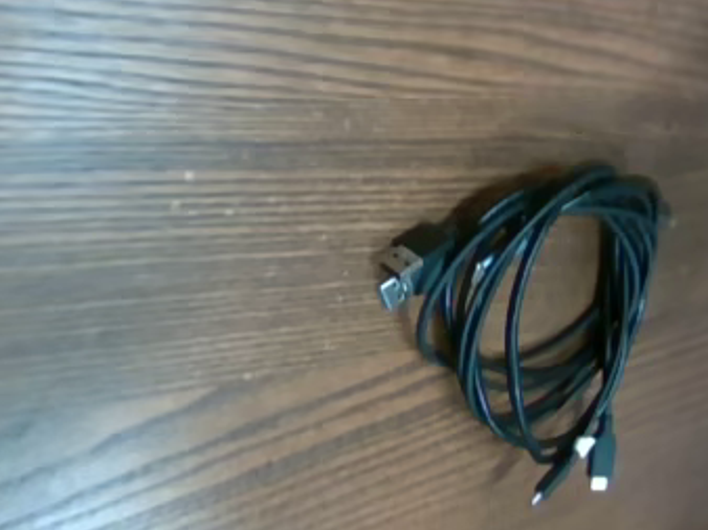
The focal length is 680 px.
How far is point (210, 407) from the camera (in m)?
0.26
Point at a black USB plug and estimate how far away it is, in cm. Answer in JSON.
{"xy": [415, 256], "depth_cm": 26.7}
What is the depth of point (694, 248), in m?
0.36
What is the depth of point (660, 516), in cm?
42.9
